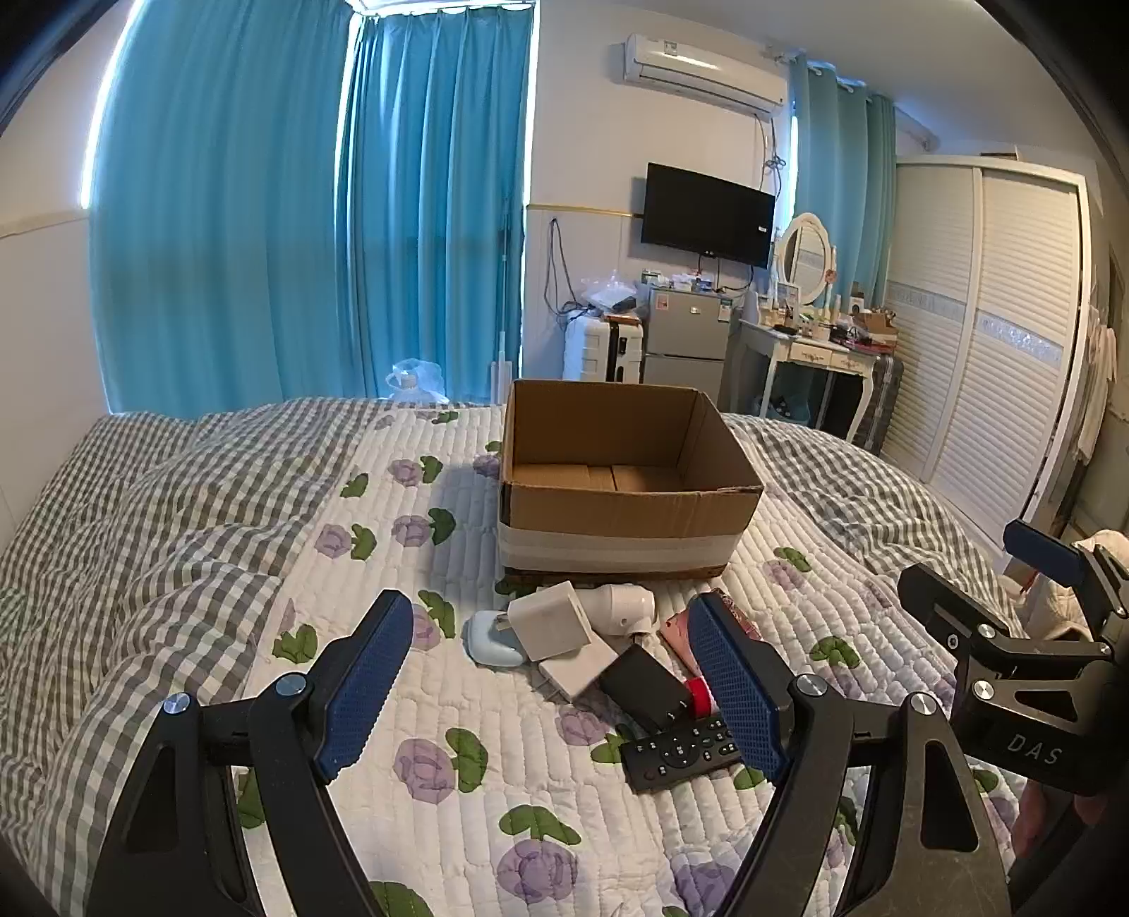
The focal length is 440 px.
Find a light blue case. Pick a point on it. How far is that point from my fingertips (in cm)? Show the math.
Where the fingertips would meet: at (546, 596), depth ≈ 13.1 cm
Light blue case: at (491, 646), depth ≈ 31.6 cm
Ahead = object depth − fingertip depth = 31.6 − 13.1 = 18.5 cm
Right of the fingertips ≈ -4.3 cm
Down from the fingertips ≈ 9.1 cm
Total distance = √(ahead² + right² + down²) = √(18.5² + (-4.3)² + 9.1²) = 21.1 cm
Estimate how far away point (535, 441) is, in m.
0.499
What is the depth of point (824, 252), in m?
1.795
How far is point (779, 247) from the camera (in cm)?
179.5
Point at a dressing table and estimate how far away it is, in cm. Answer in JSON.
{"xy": [812, 346], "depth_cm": 172.5}
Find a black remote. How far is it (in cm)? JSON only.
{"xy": [681, 752], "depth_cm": 25.0}
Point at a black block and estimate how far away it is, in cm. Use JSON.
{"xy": [646, 688], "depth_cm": 28.7}
